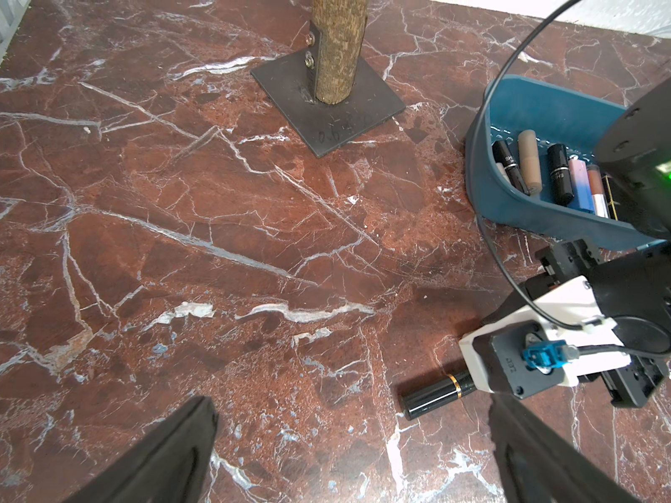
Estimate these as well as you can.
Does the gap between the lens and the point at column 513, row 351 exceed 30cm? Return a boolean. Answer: False
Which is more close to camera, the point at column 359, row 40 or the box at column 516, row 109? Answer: point at column 359, row 40
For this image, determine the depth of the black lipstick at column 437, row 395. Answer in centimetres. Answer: 23.3
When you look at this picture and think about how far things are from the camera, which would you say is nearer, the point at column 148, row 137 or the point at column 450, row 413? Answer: point at column 450, row 413
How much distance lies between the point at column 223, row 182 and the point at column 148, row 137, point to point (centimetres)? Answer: 9.3
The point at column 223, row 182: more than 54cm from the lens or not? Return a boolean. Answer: False
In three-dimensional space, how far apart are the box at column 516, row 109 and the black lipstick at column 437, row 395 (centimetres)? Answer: 33.4
